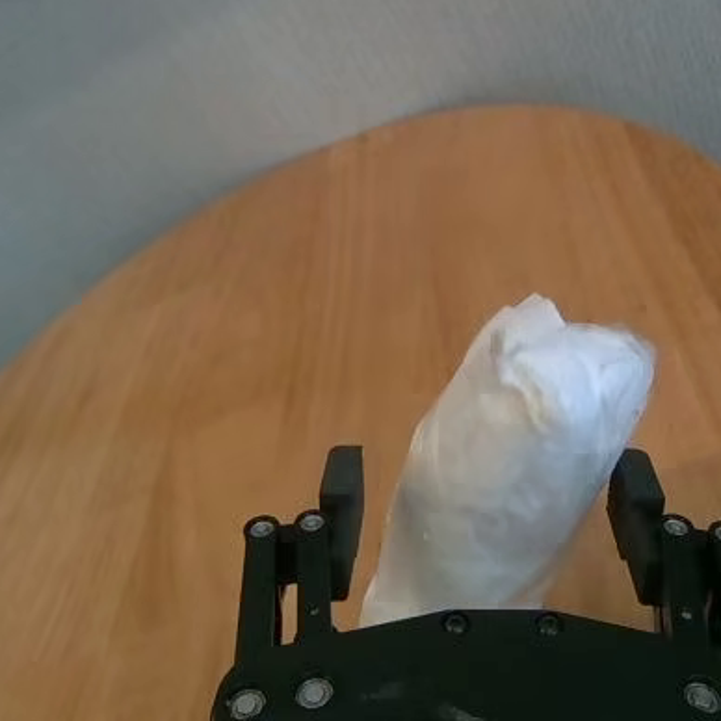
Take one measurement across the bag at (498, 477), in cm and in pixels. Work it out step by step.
Physical size ~ 3.6 cm
Edges: (416, 432), (578, 522)
Size in pixels = sqrt((578 - 416)**2 + (522 - 432)**2) = 185 px
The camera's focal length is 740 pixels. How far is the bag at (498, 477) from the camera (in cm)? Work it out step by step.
Depth = focal length * physical size / size in pixels = 740 * 3.6 / 185 = 14.4 cm
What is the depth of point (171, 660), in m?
0.278
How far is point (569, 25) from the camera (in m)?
0.445
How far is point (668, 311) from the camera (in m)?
0.278
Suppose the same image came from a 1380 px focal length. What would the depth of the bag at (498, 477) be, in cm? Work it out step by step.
Depth = focal length * physical size / size in pixels = 1380 * 3.6 / 185 = 26.9 cm
